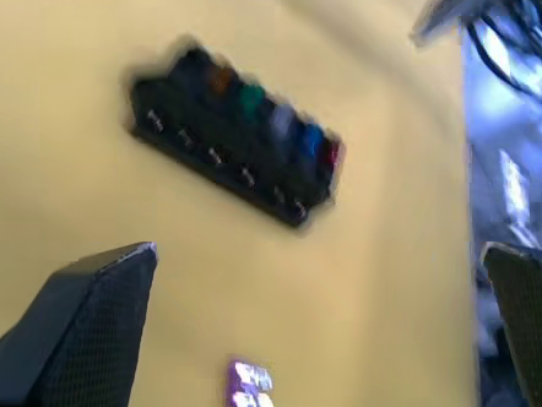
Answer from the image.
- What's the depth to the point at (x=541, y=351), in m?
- Estimated at 0.079 metres.
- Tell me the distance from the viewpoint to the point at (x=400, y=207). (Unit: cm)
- It's about 28.6 centimetres away.
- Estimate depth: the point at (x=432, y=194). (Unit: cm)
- About 31.5 centimetres from the camera.
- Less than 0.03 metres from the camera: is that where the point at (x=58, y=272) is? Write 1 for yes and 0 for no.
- 0
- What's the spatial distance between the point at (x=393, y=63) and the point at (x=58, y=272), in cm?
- That's roughly 35.1 centimetres.
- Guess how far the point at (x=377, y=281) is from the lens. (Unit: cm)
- 24.4 centimetres from the camera.
